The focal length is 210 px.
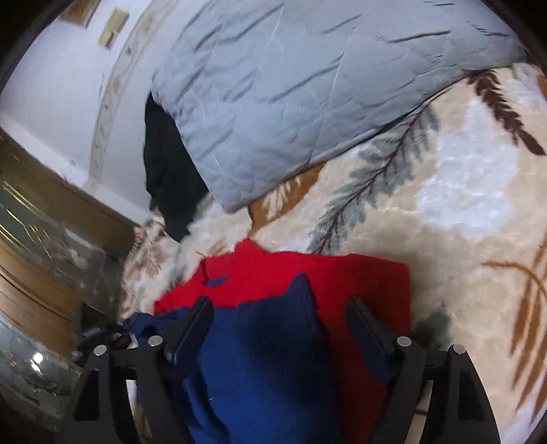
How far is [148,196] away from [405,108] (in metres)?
1.31

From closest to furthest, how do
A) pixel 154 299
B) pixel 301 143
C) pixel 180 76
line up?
pixel 301 143, pixel 180 76, pixel 154 299

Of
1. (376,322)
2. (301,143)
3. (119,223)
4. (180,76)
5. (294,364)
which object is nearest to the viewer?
(376,322)

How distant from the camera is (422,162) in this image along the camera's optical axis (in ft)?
0.46

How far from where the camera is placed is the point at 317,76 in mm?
152

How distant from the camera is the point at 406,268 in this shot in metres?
0.11

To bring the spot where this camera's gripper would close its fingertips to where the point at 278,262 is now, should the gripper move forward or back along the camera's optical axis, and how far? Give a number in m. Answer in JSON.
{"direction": "forward", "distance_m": 0.065}

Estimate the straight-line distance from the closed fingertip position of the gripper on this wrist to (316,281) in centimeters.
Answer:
4.1

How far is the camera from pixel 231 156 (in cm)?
23.0

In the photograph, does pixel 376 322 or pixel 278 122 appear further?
pixel 278 122

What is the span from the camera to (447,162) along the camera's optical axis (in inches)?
4.73

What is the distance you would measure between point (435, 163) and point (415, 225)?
62mm

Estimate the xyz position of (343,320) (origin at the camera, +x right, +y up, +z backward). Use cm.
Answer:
(4.4, -5.3, -12.7)

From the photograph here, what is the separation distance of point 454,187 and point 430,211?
0.03m

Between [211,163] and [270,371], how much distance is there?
241 millimetres

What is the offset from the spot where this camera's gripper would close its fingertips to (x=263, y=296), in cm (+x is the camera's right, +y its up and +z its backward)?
(-1.4, -1.5, -5.9)

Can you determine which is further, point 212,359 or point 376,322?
point 212,359

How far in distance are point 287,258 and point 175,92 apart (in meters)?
0.31

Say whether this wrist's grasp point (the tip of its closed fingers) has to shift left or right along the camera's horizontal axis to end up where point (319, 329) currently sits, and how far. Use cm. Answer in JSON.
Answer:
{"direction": "right", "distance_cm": 2.8}

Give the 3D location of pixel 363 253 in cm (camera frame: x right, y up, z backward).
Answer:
(6.7, -1.0, -15.4)

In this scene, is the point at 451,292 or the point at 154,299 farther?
the point at 154,299

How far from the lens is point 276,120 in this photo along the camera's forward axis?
0.19 metres

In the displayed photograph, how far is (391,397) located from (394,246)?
0.380ft

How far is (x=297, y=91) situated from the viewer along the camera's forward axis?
167 mm

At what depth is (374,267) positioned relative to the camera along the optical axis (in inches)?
4.95

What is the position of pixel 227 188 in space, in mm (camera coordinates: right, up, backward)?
(-64, 68, -261)

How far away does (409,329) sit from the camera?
10.1 cm
